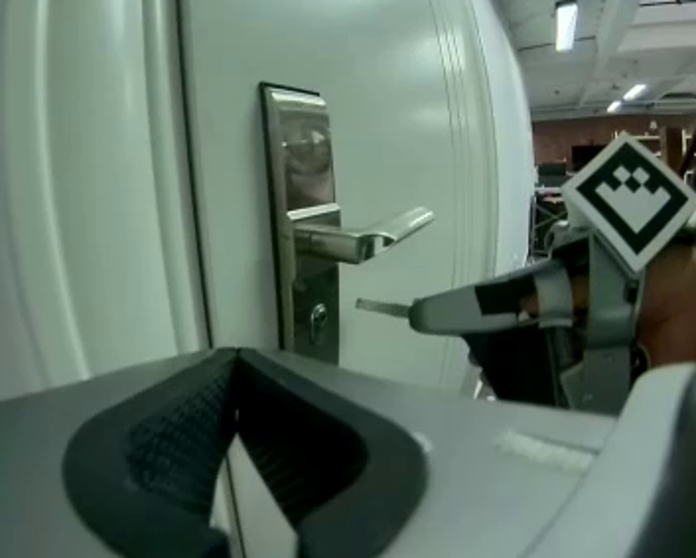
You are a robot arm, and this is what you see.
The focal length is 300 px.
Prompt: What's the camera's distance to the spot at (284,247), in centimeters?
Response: 22.0 cm

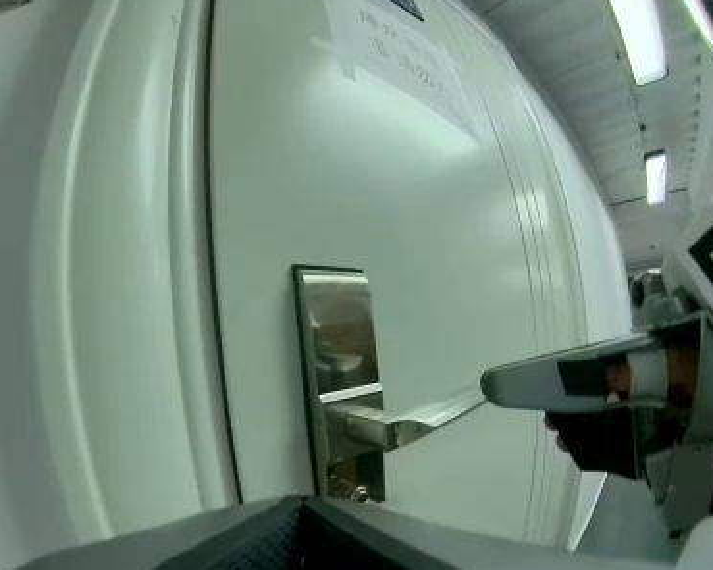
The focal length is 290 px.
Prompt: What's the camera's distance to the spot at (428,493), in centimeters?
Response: 26.4 cm

